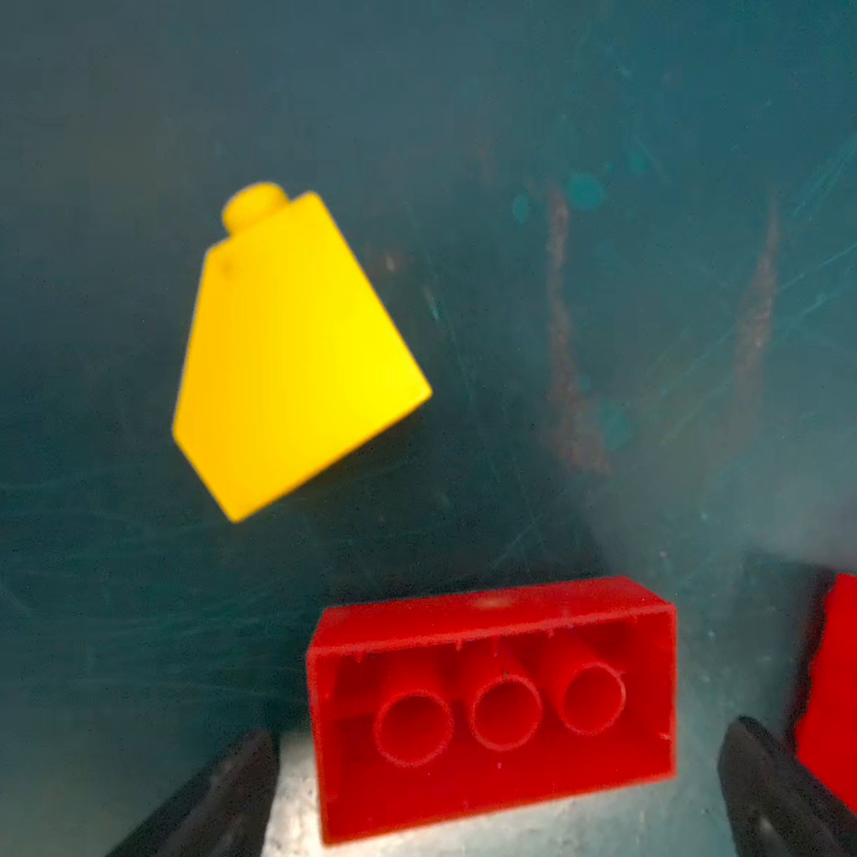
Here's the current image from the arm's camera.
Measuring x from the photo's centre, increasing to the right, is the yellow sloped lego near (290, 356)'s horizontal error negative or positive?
negative

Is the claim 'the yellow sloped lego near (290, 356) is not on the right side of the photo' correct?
yes

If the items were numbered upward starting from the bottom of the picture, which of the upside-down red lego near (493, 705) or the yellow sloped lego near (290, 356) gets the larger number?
the yellow sloped lego

